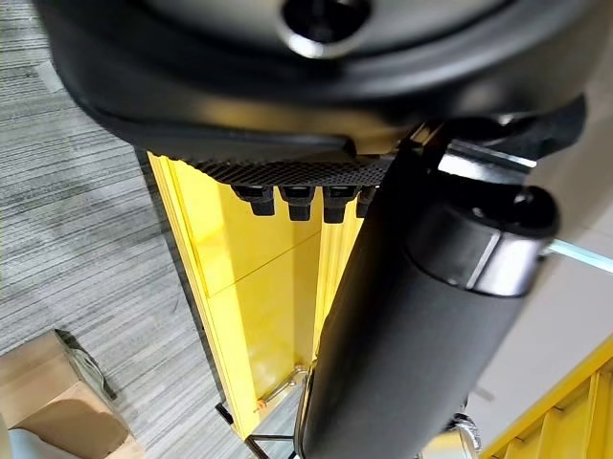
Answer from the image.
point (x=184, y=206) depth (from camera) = 56 cm
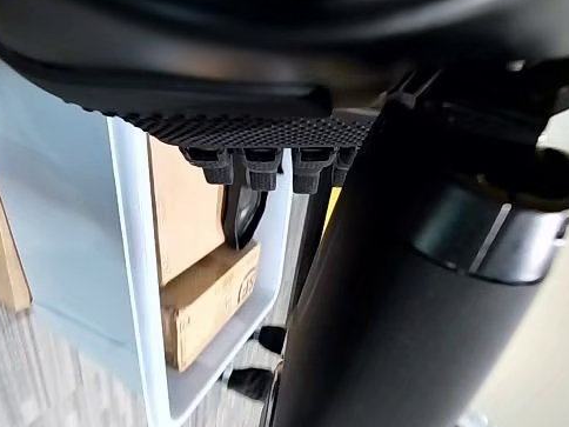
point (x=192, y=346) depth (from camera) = 58 cm
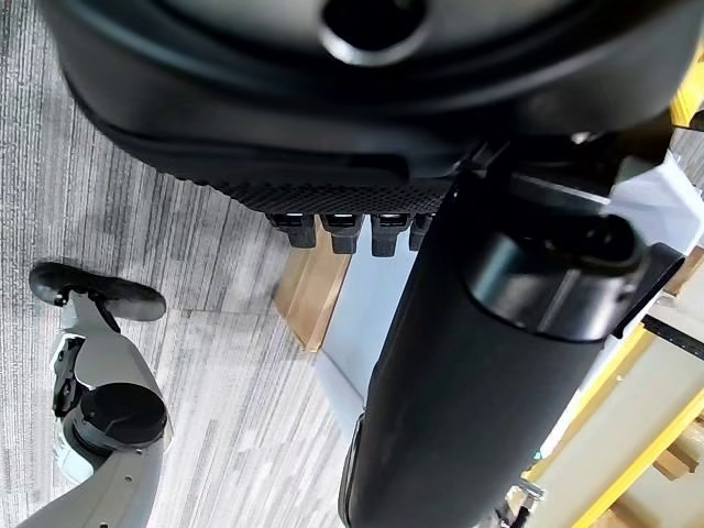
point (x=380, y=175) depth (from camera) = 6 cm
